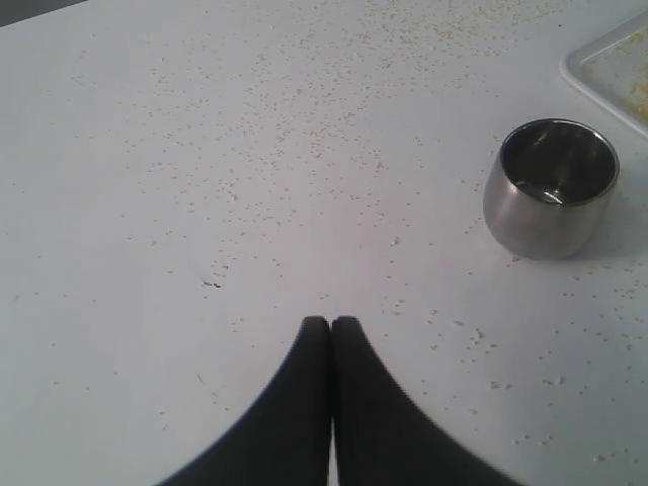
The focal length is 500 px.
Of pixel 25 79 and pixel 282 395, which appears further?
pixel 25 79

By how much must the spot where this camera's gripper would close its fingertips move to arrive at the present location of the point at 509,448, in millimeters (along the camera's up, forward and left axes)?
(-98, 168, -105)

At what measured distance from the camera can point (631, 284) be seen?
0.328 meters

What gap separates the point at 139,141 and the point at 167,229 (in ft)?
0.360

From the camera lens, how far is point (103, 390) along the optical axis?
33.9 centimetres

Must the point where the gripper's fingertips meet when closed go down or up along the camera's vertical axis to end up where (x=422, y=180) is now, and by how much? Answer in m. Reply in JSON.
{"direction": "up", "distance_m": 0.064}

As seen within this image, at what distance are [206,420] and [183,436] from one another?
0.016 metres

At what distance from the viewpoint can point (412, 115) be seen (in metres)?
0.436

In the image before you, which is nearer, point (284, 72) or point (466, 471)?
point (466, 471)

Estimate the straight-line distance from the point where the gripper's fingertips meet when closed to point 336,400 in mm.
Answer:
32

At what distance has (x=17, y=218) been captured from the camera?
0.434m

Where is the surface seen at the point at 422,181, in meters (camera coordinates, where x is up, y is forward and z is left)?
(0.031, 0.397, -0.080)

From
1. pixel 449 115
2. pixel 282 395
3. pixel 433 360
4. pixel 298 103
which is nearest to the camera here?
pixel 282 395

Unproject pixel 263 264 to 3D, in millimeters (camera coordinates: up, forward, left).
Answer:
(-33, 376, 45)

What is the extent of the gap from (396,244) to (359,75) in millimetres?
187

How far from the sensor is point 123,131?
0.476m

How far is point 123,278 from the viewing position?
38.6cm

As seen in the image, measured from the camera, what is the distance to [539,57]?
45.0cm

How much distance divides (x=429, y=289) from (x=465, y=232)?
0.053 metres

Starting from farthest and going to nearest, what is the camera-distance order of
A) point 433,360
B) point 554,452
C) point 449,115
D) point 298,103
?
point 298,103 → point 449,115 → point 433,360 → point 554,452

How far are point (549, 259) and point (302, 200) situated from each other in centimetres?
18.6

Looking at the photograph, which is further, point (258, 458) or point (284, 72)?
point (284, 72)

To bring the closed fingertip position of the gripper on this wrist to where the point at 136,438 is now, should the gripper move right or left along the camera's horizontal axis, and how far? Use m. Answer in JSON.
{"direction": "left", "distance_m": 0.120}

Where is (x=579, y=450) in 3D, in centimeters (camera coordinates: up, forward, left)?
(-12.9, 28.2, -14.4)

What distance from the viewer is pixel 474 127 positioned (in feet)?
1.373

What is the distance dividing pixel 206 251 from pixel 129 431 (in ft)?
0.438

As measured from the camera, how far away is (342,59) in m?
0.488
